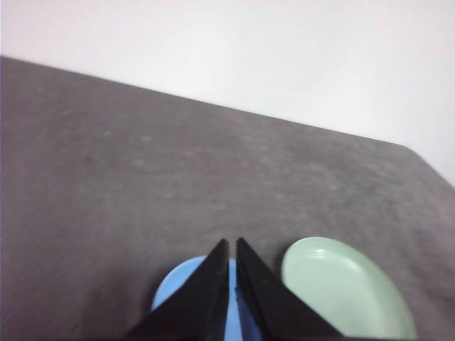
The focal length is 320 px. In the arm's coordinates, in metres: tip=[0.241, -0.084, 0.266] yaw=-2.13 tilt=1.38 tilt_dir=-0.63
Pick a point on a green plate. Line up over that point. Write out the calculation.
Green plate: at (342, 288)
Where the gripper would land: below the image
Gap right in the image ≈ 0.258 m
Gap up in the image ≈ 0.226 m
Image right, in the arm's axes = (cos(yaw), sin(yaw)) = (cos(-2.13), sin(-2.13)) = (-0.531, -0.848)
Image up, in the arm's axes = (-sin(yaw), cos(yaw)) = (0.848, -0.531)
Move = gap right × image right + gap up × image up = 0.258 × (-0.531, -0.848) + 0.226 × (0.848, -0.531) = (0.055, -0.339) m
New position = tip + move = (0.241, -0.084) + (0.055, -0.339) = (0.296, -0.423) m
Distance to move = √(0.055² + (-0.339)²) = 0.343 m
Lined up before the move (within 0.02 m)? 0.343 ≥ 0.02, so no
